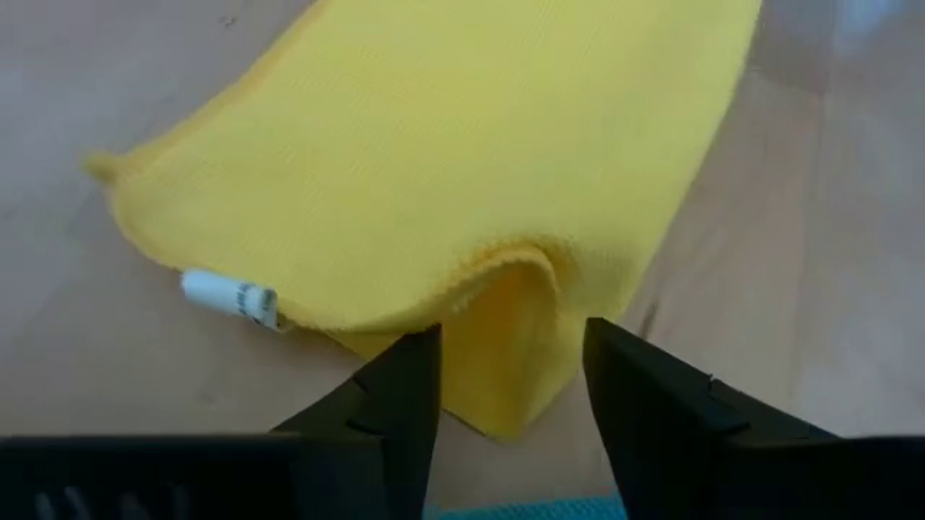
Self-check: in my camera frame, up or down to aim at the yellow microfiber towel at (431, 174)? Up from the camera's view.
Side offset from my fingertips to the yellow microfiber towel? Around 2.1 centimeters to the left.
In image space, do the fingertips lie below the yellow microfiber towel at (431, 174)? Yes.
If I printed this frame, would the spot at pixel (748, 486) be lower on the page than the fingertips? Yes.
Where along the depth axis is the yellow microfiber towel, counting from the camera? Estimated at 13.7 centimeters.
